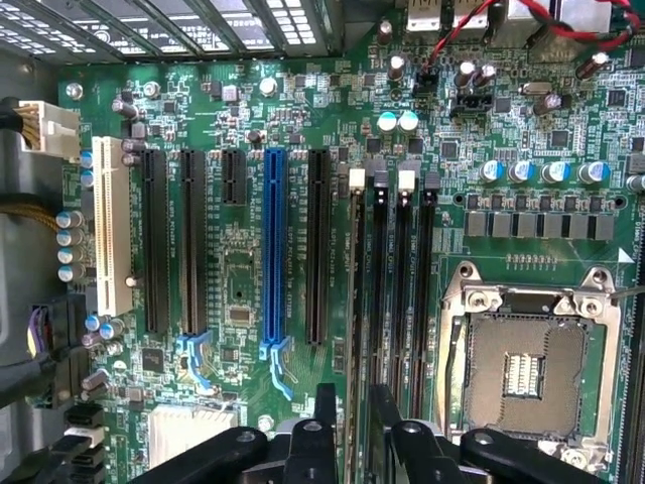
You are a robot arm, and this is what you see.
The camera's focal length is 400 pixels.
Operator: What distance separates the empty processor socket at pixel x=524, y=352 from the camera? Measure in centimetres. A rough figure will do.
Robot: 18 centimetres
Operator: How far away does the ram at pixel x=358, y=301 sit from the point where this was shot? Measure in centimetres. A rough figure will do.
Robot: 19 centimetres
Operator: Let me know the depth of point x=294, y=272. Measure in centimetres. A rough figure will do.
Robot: 19 centimetres
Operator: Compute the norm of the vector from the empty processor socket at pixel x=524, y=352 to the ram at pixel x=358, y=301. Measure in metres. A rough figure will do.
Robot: 0.08 metres
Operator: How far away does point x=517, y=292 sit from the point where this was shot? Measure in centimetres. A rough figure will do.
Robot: 18 centimetres
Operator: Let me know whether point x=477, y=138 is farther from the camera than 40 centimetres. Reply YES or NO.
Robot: NO
